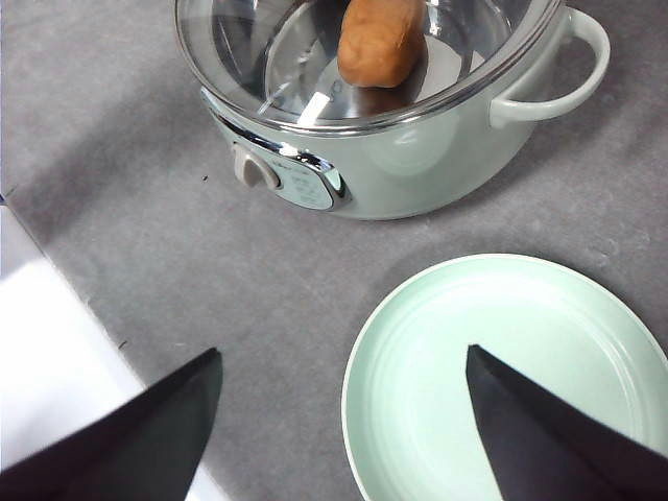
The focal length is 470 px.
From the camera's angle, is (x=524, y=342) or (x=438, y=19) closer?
(x=524, y=342)

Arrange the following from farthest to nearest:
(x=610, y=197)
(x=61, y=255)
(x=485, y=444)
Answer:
(x=61, y=255) > (x=610, y=197) > (x=485, y=444)

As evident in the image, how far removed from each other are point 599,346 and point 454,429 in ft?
0.354

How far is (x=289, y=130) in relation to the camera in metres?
0.261

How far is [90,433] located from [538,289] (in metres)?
0.297

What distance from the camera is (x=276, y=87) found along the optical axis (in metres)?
0.389

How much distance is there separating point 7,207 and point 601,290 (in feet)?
1.724

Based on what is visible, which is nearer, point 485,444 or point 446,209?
point 485,444

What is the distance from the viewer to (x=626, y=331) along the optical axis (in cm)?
29.4

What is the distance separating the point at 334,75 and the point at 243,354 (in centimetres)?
23.6

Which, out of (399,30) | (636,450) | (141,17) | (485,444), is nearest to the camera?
(636,450)

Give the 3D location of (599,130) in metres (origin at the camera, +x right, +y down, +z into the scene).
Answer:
(0.195, -0.090, 0.361)

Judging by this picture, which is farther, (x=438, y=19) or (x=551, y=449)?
(x=438, y=19)

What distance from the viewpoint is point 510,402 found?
97mm

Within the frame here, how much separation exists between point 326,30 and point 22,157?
0.338 m

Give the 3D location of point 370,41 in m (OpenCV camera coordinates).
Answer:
(0.018, -0.137, 0.313)

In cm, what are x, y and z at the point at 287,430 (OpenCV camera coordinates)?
(-4.0, 13.0, 33.9)

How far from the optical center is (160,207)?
16.81 inches

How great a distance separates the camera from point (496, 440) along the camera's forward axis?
106 millimetres

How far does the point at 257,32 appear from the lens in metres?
0.377

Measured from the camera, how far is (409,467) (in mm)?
309

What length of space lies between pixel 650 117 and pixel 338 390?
1.013 feet

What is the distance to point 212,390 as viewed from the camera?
0.379ft
